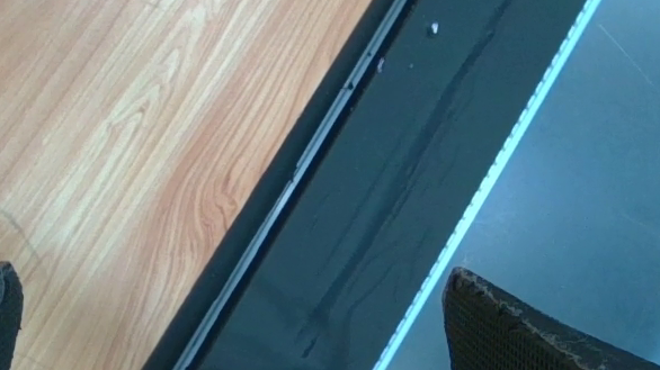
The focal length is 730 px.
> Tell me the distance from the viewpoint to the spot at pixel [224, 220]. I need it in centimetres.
40.1 centimetres
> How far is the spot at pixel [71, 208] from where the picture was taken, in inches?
13.7 inches
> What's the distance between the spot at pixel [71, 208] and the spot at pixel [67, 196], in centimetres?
0.7 centimetres
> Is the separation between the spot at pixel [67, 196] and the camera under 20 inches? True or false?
true
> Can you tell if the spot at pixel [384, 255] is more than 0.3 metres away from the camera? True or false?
true
